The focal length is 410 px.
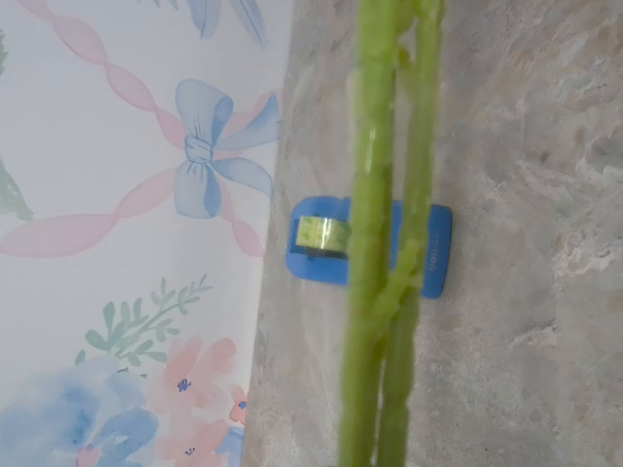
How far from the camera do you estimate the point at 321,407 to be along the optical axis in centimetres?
31.8

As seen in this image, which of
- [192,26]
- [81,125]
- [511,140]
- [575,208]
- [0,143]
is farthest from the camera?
[192,26]

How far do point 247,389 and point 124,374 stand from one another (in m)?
0.127

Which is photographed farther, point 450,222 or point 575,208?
point 450,222

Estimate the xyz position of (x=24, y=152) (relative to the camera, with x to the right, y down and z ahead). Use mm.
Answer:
(-252, -66, 406)

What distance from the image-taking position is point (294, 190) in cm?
42.1

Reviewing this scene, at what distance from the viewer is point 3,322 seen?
1.280 ft

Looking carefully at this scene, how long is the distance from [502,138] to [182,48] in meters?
0.383

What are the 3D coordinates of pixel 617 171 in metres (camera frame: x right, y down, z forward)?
(0.127, -0.024, 0.157)

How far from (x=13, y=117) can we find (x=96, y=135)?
0.204 ft

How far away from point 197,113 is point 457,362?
0.382 m

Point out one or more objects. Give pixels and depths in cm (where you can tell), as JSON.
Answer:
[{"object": "stems", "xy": [379, 257], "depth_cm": 6.0}, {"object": "dispenser", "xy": [437, 250]}]

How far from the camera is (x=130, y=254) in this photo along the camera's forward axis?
0.438 meters

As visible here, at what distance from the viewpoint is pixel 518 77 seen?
0.680ft

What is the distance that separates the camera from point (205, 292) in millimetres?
467

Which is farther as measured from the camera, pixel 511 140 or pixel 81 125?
pixel 81 125

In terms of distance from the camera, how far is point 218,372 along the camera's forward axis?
46.6 centimetres

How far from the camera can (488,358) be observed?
0.196 m
